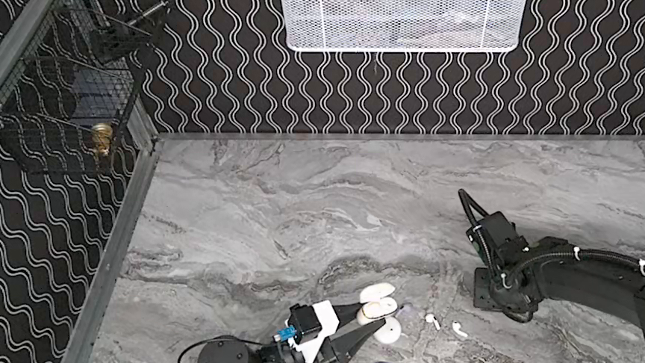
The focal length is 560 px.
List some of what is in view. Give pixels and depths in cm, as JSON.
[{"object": "brass fitting in basket", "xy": [101, 132], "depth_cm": 82.6}]
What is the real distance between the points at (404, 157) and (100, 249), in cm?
63.9
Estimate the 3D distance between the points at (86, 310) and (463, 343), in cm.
69.3
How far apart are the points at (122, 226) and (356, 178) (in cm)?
48.7
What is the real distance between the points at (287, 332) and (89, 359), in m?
0.504
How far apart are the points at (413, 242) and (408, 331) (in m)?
0.182
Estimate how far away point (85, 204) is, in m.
1.028
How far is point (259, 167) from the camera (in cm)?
117.8
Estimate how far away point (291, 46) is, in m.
0.935
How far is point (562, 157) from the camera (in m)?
1.200
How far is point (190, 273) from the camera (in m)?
1.018
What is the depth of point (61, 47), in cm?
95.5
